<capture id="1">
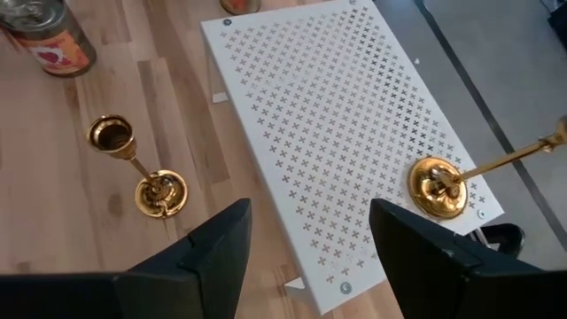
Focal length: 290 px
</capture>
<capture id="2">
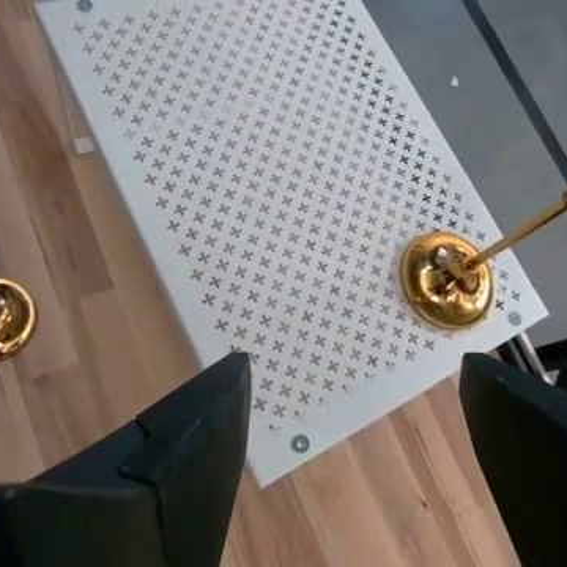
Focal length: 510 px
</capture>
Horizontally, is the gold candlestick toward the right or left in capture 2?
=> Right.
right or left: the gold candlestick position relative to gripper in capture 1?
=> Left.
